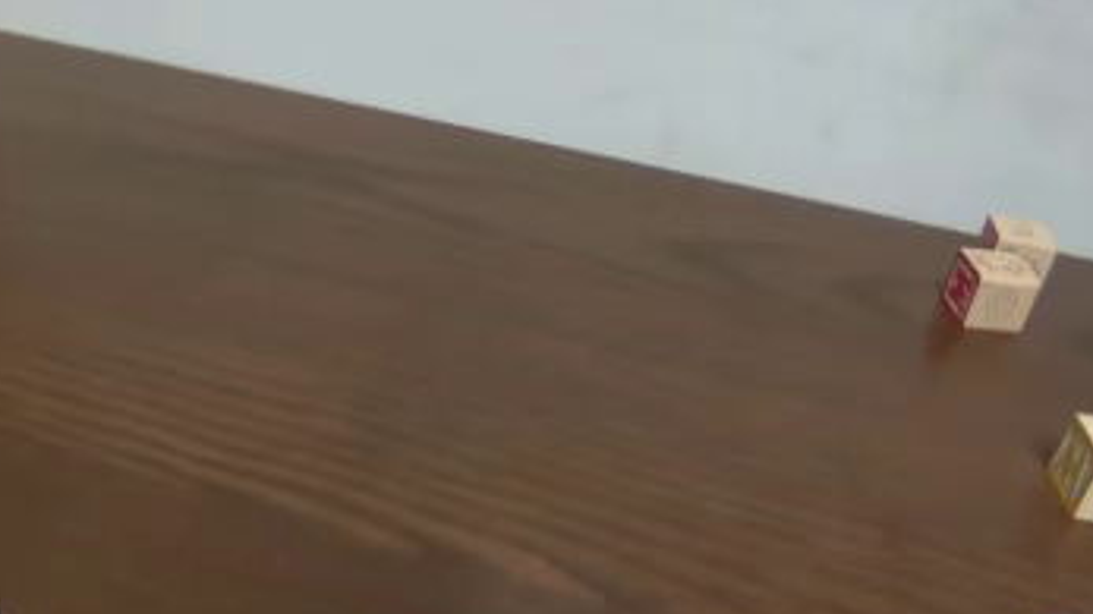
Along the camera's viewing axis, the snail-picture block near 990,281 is 48.5 cm out.
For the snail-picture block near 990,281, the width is 3.8 cm.
